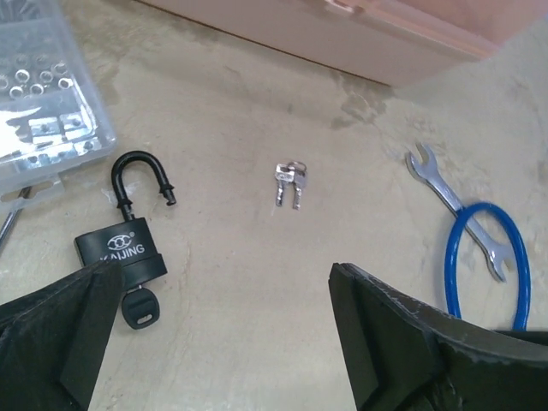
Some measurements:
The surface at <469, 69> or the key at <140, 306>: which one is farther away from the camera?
The surface at <469, 69>
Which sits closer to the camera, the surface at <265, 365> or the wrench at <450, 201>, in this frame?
The surface at <265, 365>
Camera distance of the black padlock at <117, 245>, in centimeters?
Approx. 25.5 centimeters
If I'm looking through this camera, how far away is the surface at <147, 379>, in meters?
Approx. 0.275 meters
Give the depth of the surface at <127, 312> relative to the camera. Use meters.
Approx. 0.257 meters
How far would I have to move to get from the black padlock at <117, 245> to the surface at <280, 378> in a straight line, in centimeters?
Approx. 18.9 centimeters
